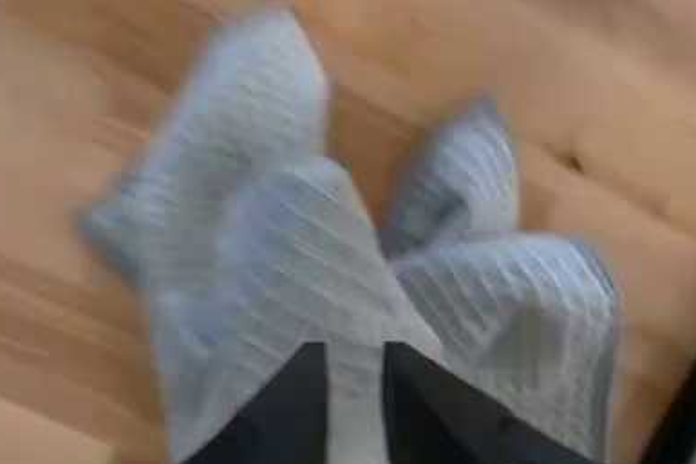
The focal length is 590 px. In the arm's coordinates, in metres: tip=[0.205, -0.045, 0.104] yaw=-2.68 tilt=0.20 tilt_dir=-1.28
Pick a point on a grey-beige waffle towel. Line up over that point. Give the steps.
Grey-beige waffle towel: at (232, 228)
Where the gripper would land: (339, 302)
Error right in the picture ~ -0.030 m
Error up in the picture ~ 0.019 m
Picture right, in the arm's axes = (cos(yaw), sin(yaw)) = (cos(-2.68), sin(-2.68)) = (-0.895, -0.445)
Picture up, in the arm's axes = (-sin(yaw), cos(yaw)) = (0.445, -0.895)
Move = error right * picture right + error up * picture up = -0.030 * (-0.895, -0.445) + 0.019 * (0.445, -0.895) = (0.035, -0.004) m
New position = tip + move = (0.205, -0.045) + (0.035, -0.004) = (0.240, -0.049) m
Length of the move = sqrt(0.035**2 + (-0.004)**2) = 0.035 m
Lined up before moving (within 0.02 m)? 0.035 >= 0.02, so no
